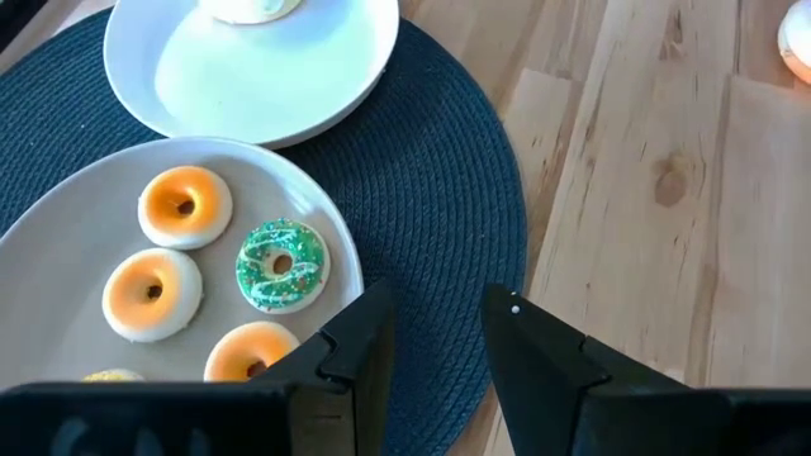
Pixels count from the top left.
After going 60 millimeters forward, am I still short of the grey plate at 51,252?
Answer: Yes.
Determine the left-right offset of the grey plate at 51,252 from the fingertips. No need to be exact.
Answer: Left by 208 millimeters.
